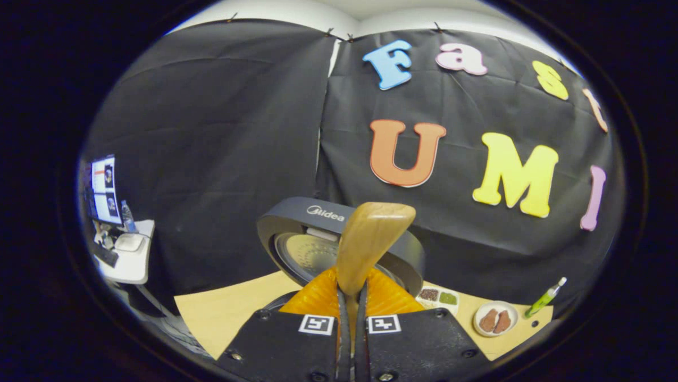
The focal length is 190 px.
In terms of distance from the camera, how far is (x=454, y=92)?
0.519m

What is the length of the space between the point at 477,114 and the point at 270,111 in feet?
2.999

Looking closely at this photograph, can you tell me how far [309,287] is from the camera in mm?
103

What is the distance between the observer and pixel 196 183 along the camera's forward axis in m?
0.742

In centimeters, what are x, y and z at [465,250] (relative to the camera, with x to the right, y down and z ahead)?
(49.8, 27.0, 55.6)

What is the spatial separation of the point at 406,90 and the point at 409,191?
0.513 meters

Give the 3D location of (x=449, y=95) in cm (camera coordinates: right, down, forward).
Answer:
(43.7, -44.2, 53.6)

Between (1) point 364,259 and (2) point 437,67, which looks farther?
(2) point 437,67

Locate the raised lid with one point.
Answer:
[302,219]

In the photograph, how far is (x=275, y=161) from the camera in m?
0.800

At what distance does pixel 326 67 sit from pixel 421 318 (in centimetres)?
116.7

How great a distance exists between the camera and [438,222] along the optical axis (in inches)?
24.56

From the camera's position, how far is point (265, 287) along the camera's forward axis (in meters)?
0.473

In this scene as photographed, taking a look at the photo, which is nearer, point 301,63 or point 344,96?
point 301,63

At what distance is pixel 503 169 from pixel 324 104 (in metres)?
0.951

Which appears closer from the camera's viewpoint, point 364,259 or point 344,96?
point 364,259

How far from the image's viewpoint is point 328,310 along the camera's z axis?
7.6 cm

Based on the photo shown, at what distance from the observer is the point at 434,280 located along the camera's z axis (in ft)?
2.054
